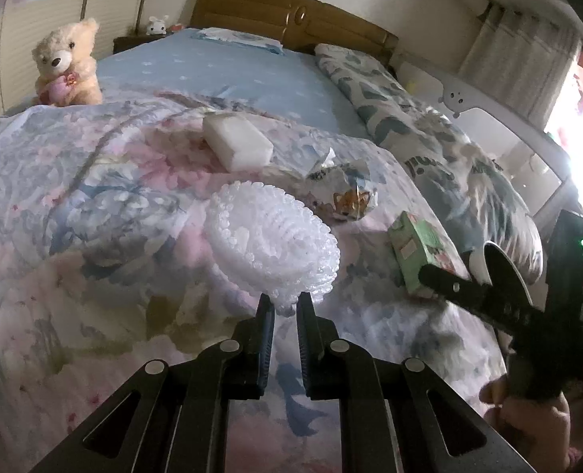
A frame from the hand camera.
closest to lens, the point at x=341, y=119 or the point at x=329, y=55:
point at x=341, y=119
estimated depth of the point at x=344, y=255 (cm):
21.1
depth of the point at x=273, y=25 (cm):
147.0
